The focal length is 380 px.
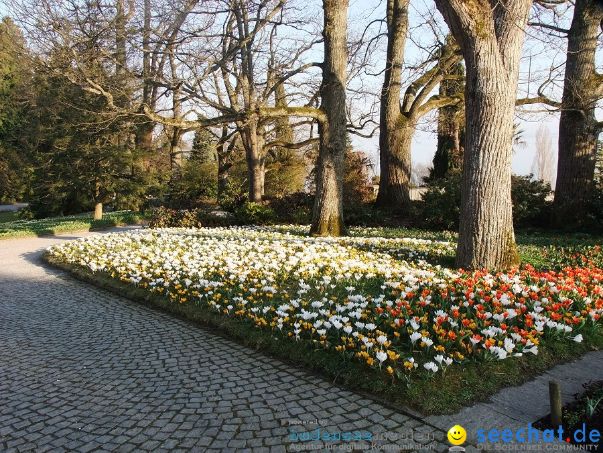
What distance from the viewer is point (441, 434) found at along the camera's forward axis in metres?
2.53

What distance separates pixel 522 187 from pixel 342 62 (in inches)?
266

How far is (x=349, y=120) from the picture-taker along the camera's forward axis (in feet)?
50.0

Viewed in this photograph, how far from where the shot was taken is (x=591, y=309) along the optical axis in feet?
13.2

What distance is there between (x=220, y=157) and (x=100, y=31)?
13297 millimetres

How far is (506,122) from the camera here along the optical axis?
5629 mm

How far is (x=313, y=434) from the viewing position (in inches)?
102

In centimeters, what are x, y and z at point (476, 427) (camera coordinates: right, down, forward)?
(117, 134, 256)

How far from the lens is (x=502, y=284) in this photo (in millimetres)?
4773

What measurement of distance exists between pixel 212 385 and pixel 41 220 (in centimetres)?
2138

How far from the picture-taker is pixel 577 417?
250 centimetres

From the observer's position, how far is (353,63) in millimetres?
13727

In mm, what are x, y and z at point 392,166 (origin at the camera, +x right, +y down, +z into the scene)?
(3179, -2088, 13391)

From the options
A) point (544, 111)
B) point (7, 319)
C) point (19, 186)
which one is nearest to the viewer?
point (7, 319)

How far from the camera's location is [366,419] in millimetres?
2746

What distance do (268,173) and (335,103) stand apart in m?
15.5

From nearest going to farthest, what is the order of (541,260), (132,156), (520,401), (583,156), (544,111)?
(520,401) < (541,260) < (544,111) < (583,156) < (132,156)

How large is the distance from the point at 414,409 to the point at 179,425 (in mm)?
1709

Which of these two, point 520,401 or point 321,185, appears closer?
point 520,401

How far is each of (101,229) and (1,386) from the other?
1366 cm

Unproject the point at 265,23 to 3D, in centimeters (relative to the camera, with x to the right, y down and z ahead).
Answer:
(-121, -682, 1289)

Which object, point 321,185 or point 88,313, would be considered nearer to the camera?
point 88,313
